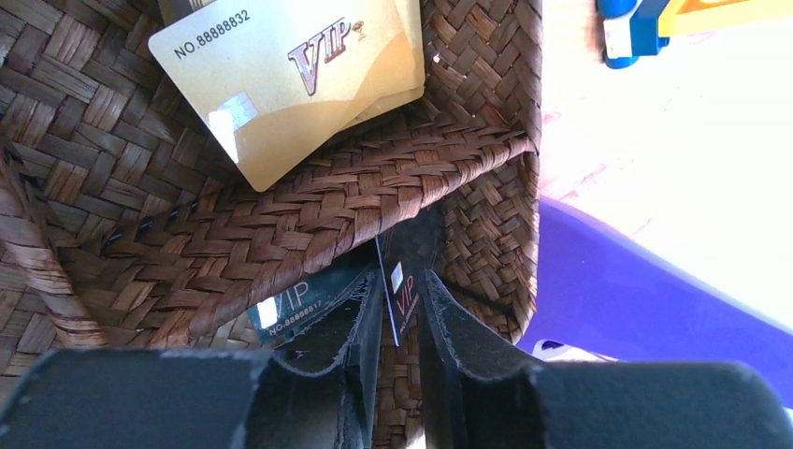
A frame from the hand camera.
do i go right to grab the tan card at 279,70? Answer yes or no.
no
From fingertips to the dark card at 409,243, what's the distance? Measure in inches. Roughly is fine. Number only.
2
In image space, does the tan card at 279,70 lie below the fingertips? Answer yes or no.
no
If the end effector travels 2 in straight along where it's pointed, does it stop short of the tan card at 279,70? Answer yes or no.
no
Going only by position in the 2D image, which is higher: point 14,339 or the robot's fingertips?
the robot's fingertips
